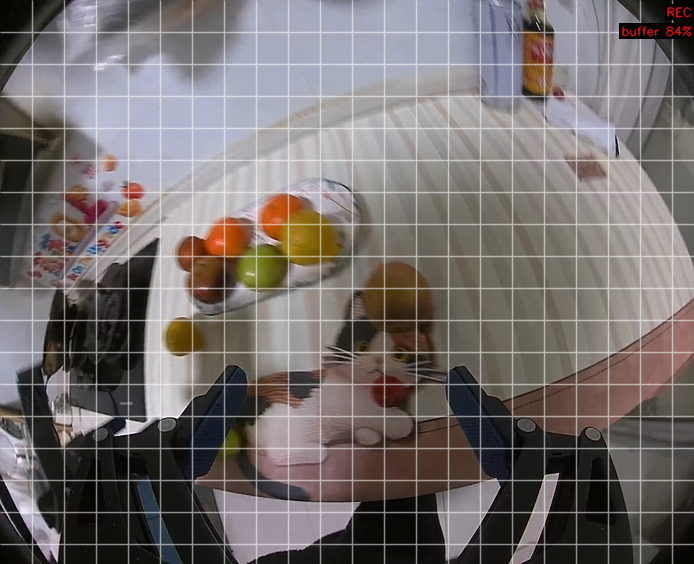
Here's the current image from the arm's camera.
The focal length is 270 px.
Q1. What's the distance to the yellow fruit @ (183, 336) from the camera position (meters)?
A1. around 0.33 m

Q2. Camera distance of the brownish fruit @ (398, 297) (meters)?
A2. around 0.23 m

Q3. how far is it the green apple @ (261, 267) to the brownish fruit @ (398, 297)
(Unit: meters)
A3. around 0.16 m

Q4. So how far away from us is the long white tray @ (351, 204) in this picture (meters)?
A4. around 0.31 m

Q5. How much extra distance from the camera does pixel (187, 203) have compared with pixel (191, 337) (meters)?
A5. around 0.17 m

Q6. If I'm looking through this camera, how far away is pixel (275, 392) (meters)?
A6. around 0.30 m

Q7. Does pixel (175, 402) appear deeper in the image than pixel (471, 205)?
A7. yes

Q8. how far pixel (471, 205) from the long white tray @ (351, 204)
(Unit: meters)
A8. around 0.15 m

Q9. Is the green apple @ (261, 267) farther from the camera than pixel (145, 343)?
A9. no

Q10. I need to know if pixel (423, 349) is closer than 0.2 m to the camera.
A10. no

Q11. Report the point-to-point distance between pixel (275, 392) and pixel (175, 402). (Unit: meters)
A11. around 0.21 m

